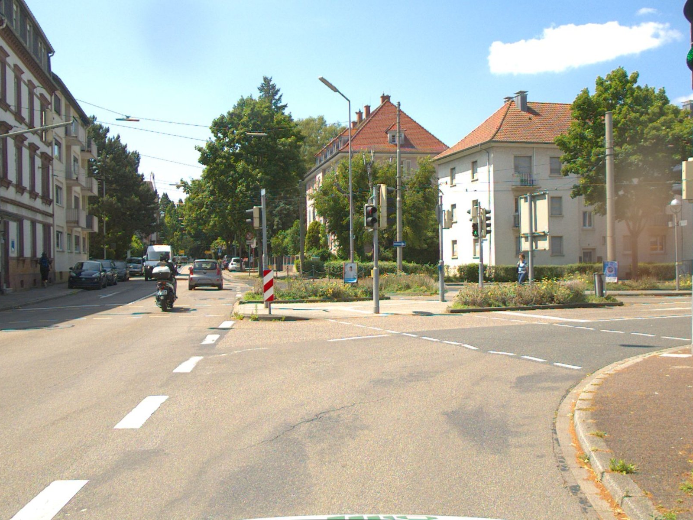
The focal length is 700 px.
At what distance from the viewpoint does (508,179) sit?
52.5 meters

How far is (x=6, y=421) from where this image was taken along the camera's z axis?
6.61 m

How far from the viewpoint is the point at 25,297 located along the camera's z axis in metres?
29.3

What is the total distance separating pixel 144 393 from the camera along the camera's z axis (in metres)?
7.77

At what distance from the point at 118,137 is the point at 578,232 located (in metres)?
42.9

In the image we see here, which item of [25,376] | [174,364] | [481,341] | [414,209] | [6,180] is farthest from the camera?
[414,209]

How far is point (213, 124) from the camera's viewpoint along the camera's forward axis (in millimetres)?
52884

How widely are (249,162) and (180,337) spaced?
1584 inches

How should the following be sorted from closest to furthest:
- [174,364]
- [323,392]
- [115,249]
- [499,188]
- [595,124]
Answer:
[323,392], [174,364], [595,124], [499,188], [115,249]

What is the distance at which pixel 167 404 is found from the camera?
7.30 m

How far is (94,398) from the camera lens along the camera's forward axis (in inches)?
297

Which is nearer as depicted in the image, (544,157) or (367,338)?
(367,338)

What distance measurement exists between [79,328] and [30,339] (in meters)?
2.34

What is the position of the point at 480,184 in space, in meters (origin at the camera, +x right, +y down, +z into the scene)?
(10.36, -5.57, 54.16)

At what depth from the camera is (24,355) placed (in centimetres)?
1108

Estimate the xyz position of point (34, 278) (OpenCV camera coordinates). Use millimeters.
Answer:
(-16330, 931, 36587)

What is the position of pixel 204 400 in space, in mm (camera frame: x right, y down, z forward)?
(-1519, 1434, 7492)

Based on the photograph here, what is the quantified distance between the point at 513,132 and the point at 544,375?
4692 centimetres

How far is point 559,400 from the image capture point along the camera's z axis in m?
7.53

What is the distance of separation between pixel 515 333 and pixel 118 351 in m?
7.51

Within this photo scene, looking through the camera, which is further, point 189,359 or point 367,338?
point 367,338

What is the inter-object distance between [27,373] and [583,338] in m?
9.49

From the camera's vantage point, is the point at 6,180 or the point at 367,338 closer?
the point at 367,338
